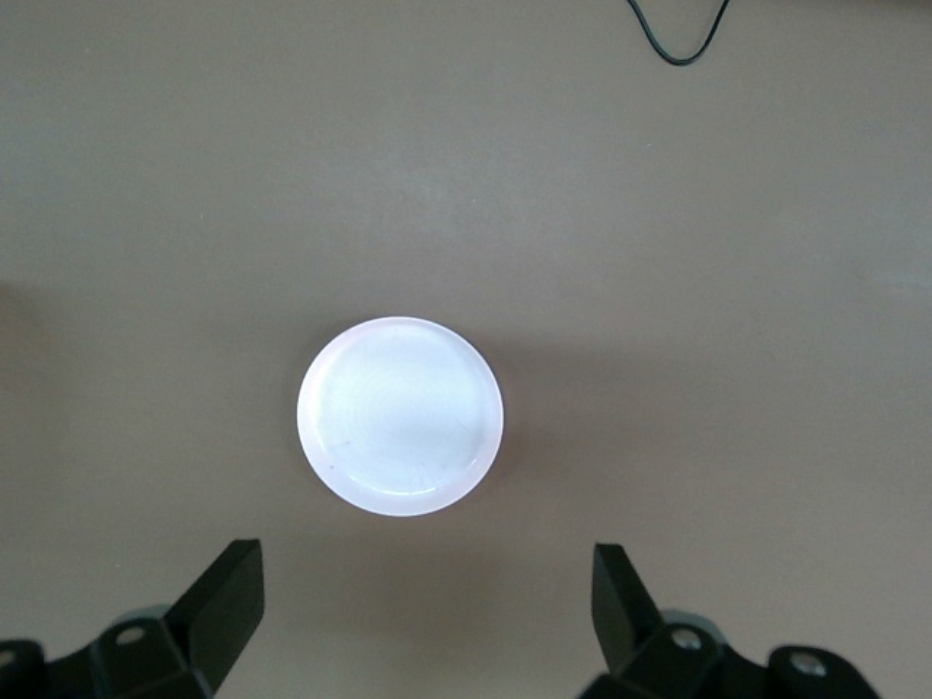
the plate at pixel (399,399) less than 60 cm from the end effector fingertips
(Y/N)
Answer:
Y
